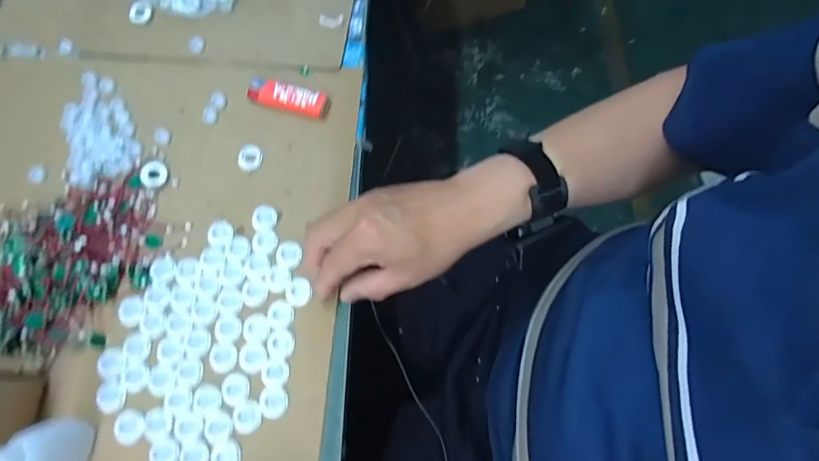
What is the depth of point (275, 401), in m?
0.373
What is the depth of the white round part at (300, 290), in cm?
40.4
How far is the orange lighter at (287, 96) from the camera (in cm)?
46.2
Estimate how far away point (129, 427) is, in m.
0.371
